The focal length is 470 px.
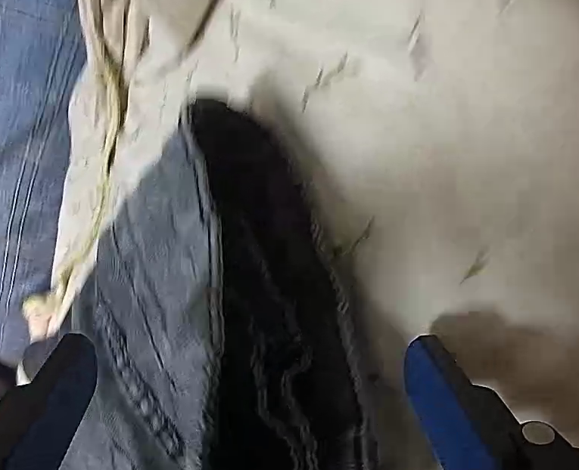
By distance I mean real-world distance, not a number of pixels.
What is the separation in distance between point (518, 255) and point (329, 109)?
0.267 ft

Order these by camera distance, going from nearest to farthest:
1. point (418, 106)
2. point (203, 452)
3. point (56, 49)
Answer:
point (203, 452), point (418, 106), point (56, 49)

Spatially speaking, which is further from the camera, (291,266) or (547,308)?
(291,266)

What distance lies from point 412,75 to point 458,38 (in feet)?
0.060

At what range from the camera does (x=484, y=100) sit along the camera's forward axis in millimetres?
107

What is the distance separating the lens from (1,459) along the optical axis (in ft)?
0.203

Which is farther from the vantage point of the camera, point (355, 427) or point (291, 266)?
point (291, 266)

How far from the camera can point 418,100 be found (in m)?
0.124

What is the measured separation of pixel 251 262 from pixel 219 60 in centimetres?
13.0

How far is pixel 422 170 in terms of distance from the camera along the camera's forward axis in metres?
0.125

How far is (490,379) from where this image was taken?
10.9 cm

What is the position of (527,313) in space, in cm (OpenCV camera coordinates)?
(5.8, 2.0, 10.2)

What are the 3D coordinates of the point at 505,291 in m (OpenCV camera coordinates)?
(0.054, 0.014, 0.107)

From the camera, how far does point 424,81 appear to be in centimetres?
12.2

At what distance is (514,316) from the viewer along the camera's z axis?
10.5cm

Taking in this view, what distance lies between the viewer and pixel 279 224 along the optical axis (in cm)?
14.5

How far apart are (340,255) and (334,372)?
4.4 centimetres

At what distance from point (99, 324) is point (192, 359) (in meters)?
0.116

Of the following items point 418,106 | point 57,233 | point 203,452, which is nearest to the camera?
point 203,452

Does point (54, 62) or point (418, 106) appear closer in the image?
point (418, 106)

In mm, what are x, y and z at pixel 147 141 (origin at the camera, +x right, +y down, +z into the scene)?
(-99, -65, 312)

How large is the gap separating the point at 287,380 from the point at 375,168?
0.067 metres

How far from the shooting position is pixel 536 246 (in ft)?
0.329
